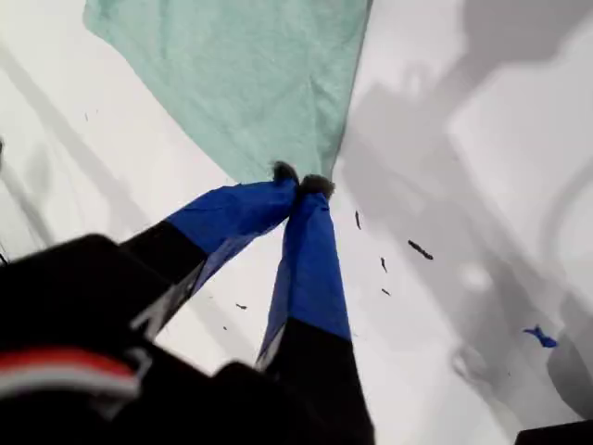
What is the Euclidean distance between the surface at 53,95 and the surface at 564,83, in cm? 43.7 cm
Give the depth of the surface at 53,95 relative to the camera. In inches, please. 17.7 in
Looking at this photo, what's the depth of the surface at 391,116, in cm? 25.3 cm
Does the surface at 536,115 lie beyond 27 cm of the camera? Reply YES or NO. NO
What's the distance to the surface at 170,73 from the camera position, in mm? 338 mm
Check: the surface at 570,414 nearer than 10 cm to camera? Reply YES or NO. NO
